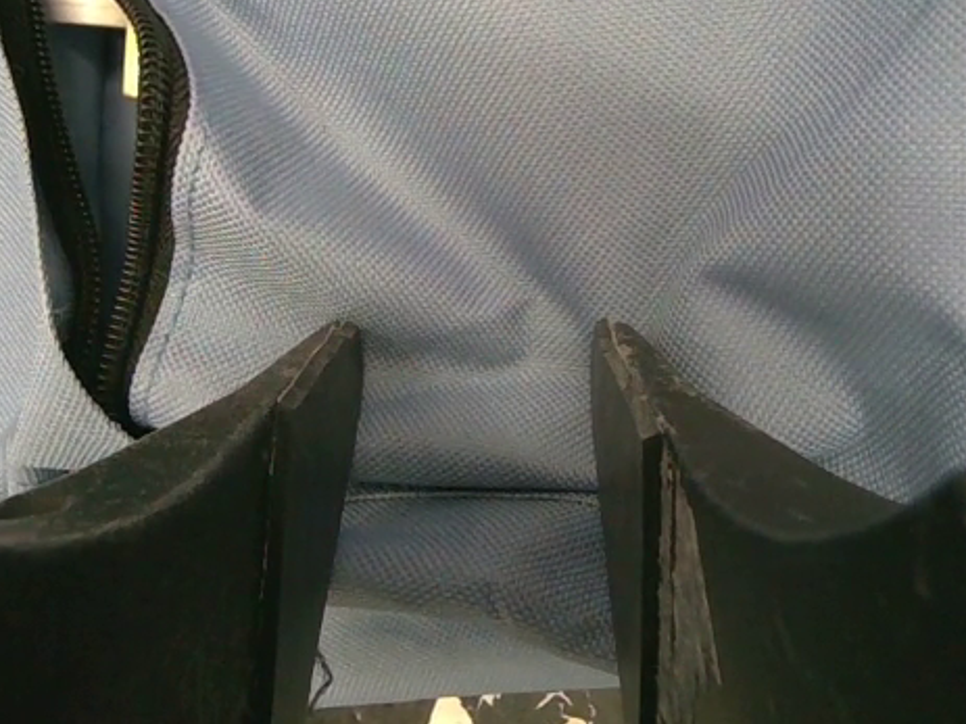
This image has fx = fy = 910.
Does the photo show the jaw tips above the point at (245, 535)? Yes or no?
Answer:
yes
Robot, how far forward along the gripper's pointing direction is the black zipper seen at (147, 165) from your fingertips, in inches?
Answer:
about 1.1 inches
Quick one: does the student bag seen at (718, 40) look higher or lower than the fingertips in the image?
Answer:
higher
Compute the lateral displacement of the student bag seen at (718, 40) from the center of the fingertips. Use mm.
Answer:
right by 39 millimetres
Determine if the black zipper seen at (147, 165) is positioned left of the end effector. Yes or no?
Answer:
yes
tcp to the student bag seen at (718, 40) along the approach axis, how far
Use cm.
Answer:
about 3.0 centimetres
